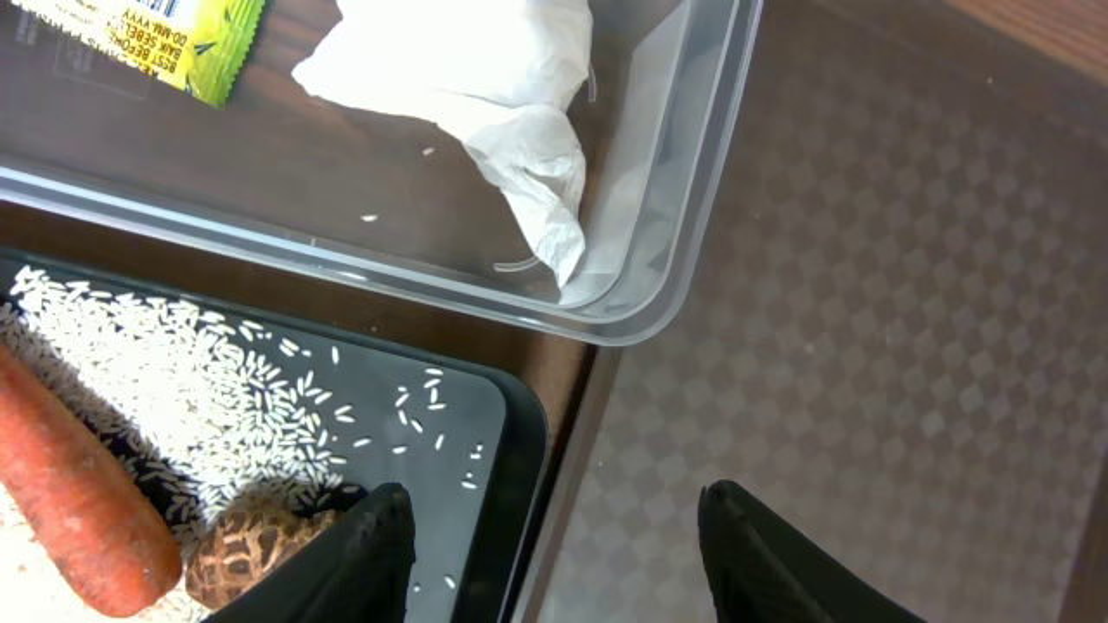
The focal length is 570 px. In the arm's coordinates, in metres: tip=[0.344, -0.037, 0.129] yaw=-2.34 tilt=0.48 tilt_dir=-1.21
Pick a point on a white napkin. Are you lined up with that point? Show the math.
White napkin: at (471, 66)
Going straight down, the gripper lands at: (482, 388)
Offset right in the image ≈ -0.006 m
Offset up in the image ≈ 0.120 m
Image right, in the arm's axes = (cos(yaw), sin(yaw)) = (cos(-2.34), sin(-2.34)) = (-0.696, -0.718)
Image up, in the arm's axes = (-sin(yaw), cos(yaw)) = (0.718, -0.696)
Move = offset right × image right + offset up × image up = -0.006 × (-0.696, -0.718) + 0.120 × (0.718, -0.696) = (0.090, -0.079) m
Target = tip + move = (0.344, -0.037) + (0.090, -0.079) = (0.434, -0.116) m
Length of the move = √(0.090² + (-0.079)²) = 0.120 m
Lined up (within 0.02 m)? 0.120 ≥ 0.02, so no
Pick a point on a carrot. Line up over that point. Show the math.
Carrot: at (101, 533)
Going straight down, the gripper lands at: (482, 388)
Offset right in the image ≈ -0.123 m
Offset up in the image ≈ -0.040 m
Image right, in the arm's axes = (cos(yaw), sin(yaw)) = (cos(-2.34), sin(-2.34)) = (-0.696, -0.718)
Image up, in the arm's axes = (-sin(yaw), cos(yaw)) = (0.718, -0.696)
Move = offset right × image right + offset up × image up = -0.123 × (-0.696, -0.718) + (-0.040) × (0.718, -0.696) = (0.057, 0.116) m
Target = tip + move = (0.344, -0.037) + (0.057, 0.116) = (0.401, 0.079) m
Length of the move = √(0.057² + 0.116²) = 0.129 m
Lined up before the move (within 0.02 m)? 0.129 ≥ 0.02, so no
